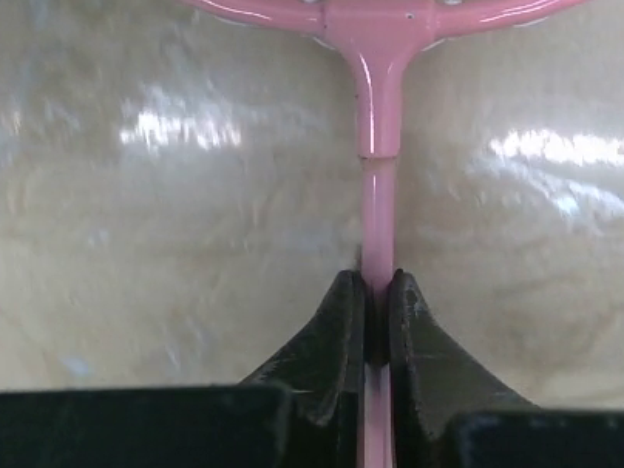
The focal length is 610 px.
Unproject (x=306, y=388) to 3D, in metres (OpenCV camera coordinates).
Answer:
(-0.001, 0.020, 0.080)

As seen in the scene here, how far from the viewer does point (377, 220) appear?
126mm

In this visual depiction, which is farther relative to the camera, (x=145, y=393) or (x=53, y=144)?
(x=53, y=144)

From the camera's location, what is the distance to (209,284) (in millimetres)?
163

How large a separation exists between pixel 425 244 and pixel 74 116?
8.9 centimetres

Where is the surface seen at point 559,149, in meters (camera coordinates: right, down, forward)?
(0.057, -0.020, 0.135)

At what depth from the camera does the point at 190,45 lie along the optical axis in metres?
0.138

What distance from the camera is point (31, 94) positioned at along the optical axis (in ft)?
0.486

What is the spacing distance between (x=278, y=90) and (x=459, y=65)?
0.135 ft

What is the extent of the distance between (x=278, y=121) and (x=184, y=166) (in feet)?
0.085

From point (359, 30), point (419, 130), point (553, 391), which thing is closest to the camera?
point (359, 30)

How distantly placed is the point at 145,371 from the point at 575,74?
0.449 feet

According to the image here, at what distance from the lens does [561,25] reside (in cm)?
12.4

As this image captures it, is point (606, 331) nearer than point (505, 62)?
No

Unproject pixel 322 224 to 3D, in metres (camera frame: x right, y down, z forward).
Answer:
(0.003, -0.002, 0.151)

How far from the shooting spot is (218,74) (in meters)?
0.140

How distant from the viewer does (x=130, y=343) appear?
17.4 centimetres

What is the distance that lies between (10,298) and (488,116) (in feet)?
0.441

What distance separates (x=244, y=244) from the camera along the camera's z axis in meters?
0.157

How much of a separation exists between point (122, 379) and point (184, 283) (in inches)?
1.50

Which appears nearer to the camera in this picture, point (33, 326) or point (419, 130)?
point (419, 130)

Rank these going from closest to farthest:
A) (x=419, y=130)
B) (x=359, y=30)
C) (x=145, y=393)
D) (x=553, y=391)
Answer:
1. (x=145, y=393)
2. (x=359, y=30)
3. (x=419, y=130)
4. (x=553, y=391)

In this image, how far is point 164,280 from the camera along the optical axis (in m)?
0.164
